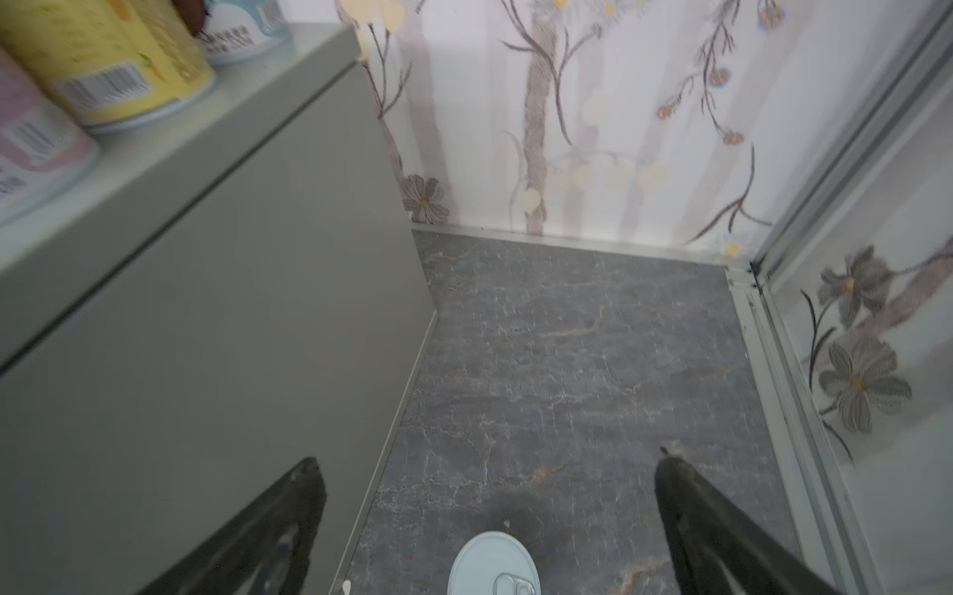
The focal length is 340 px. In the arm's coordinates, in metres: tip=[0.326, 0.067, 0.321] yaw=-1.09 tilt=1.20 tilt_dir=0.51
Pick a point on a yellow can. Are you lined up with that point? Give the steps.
Yellow can: pixel (114, 56)
Spot straight below the gripper: (509, 566)
Offset right in the picture ≈ -0.155 m
Offset up in the picture ≈ 0.140 m
Picture right, in the arm's axes = (cos(yaw), sin(yaw)) = (cos(-1.09), sin(-1.09)) = (0.462, -0.887)
Picture up, in the arm's axes = (-sin(yaw), cos(yaw)) = (0.887, 0.462)
Move = offset right × picture right + offset up × picture up = -0.155 × (0.462, -0.887) + 0.140 × (0.887, 0.462) = (0.053, 0.202) m
Goal = tip + move = (0.326, 0.067) + (0.053, 0.202) = (0.379, 0.269) m
Distance to move = √(0.053² + 0.202²) = 0.209 m
Lined up (within 0.02 m)? 0.209 ≥ 0.02, so no
